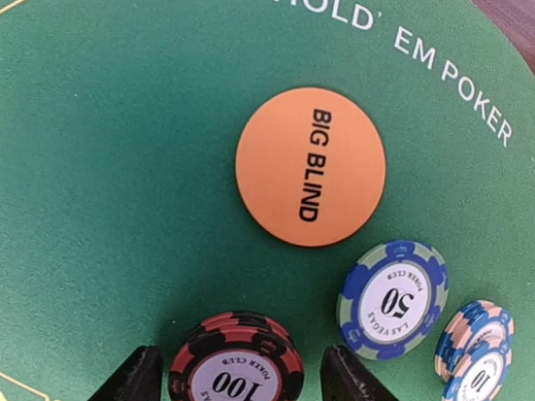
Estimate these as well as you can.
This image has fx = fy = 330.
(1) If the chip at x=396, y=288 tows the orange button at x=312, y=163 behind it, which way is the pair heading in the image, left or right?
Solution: right
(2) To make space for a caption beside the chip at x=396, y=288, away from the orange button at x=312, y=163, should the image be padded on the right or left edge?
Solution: right
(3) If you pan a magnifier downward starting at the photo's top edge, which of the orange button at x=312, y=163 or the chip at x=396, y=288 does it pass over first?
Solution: the orange button
